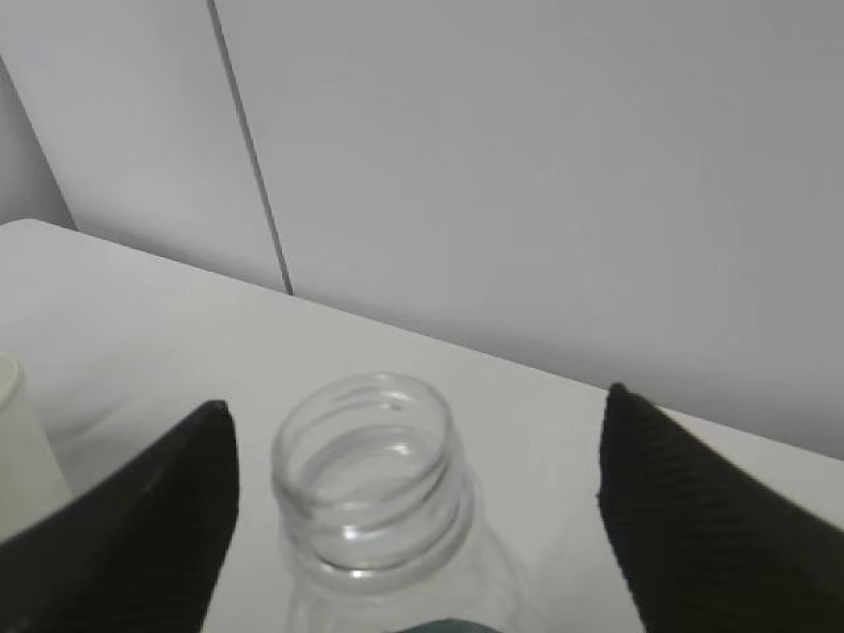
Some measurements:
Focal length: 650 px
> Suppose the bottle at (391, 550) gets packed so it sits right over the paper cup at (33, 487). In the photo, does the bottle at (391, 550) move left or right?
Left.
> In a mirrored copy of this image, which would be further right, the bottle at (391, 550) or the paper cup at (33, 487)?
The paper cup.
